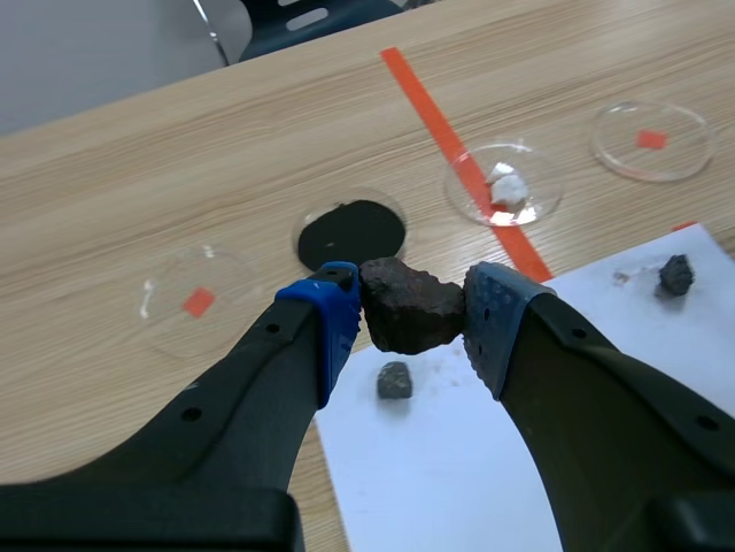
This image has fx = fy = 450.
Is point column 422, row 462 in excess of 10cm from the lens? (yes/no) yes
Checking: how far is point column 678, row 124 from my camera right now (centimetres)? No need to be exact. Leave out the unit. 38
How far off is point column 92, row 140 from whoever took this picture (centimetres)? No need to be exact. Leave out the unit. 47
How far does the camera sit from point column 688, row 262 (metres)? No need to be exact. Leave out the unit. 0.29
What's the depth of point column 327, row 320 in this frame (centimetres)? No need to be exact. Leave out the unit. 12
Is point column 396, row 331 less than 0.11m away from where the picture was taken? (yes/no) no
